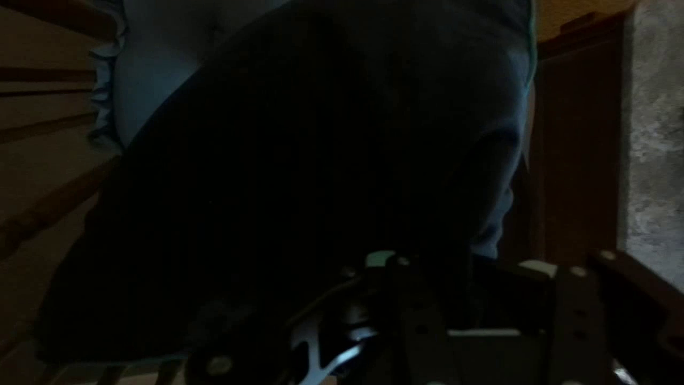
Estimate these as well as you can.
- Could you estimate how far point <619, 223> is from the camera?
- 0.572 m
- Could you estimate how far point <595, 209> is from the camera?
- 0.625 m
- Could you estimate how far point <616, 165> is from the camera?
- 0.564 m
